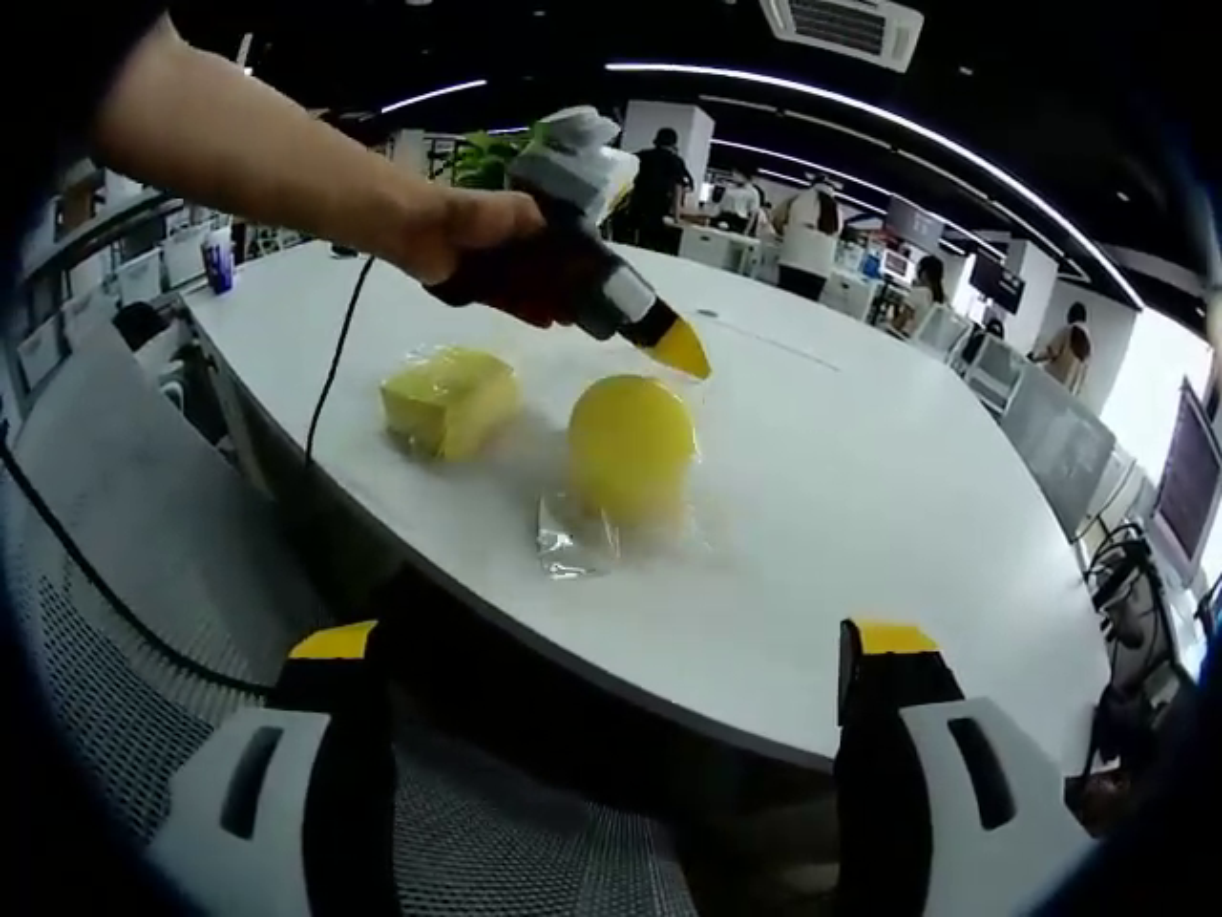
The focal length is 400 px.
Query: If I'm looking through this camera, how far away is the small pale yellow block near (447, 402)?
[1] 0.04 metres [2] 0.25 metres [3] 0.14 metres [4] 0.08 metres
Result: 2
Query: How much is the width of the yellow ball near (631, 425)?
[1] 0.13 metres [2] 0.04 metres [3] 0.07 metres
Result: 3
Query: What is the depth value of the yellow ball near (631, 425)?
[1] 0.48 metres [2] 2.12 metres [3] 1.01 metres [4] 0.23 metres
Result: 4
